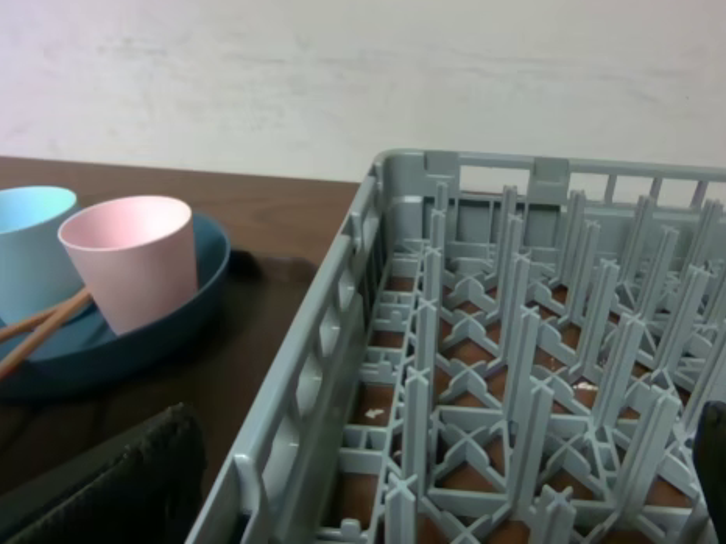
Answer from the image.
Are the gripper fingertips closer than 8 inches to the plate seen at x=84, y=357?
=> No.
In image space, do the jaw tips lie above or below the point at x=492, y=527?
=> Above.
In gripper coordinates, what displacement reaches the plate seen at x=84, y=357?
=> 7.9 inches left, 3.8 inches down, 6.3 inches forward.
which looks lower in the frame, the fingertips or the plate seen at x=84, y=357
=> The fingertips.
